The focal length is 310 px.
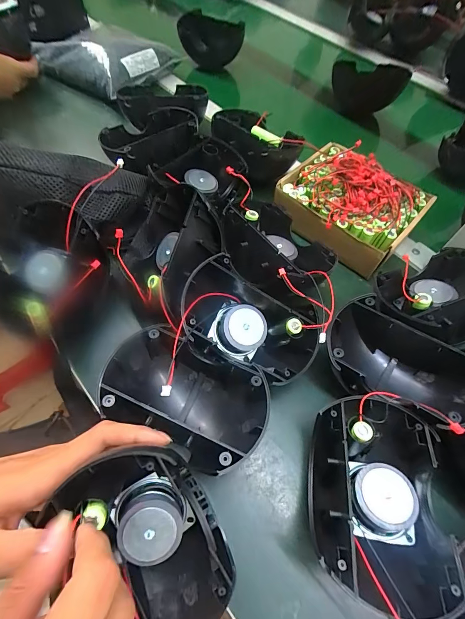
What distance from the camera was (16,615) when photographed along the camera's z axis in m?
0.135

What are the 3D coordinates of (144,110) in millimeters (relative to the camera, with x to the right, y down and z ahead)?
(-127, -288, 453)

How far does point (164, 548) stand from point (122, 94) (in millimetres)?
556

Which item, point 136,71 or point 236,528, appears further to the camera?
point 136,71

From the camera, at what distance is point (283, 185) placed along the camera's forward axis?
0.393 metres

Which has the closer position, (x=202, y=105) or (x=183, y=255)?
(x=183, y=255)

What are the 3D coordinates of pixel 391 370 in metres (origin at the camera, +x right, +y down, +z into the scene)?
(0.166, 0.064, 0.328)

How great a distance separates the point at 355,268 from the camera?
386 mm

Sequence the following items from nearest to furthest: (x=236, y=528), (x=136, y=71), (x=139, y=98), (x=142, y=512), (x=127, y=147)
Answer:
1. (x=142, y=512)
2. (x=236, y=528)
3. (x=127, y=147)
4. (x=139, y=98)
5. (x=136, y=71)

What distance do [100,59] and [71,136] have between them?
5.89 inches

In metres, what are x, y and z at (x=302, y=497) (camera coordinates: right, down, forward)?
(0.062, 0.167, 0.279)

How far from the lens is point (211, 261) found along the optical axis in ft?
0.923

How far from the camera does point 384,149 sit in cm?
63.3

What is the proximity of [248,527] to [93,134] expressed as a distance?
2.243 ft

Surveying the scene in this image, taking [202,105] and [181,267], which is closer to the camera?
[181,267]

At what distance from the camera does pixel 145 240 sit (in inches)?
15.03

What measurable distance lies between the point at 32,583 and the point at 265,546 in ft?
0.582

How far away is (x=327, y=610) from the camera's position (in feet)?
0.782

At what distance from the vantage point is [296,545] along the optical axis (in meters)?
0.259

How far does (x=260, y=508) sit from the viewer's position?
26.9 centimetres

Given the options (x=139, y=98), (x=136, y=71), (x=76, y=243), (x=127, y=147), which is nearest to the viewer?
(x=76, y=243)

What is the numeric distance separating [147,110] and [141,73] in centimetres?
20.4

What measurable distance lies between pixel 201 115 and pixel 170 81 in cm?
21.3
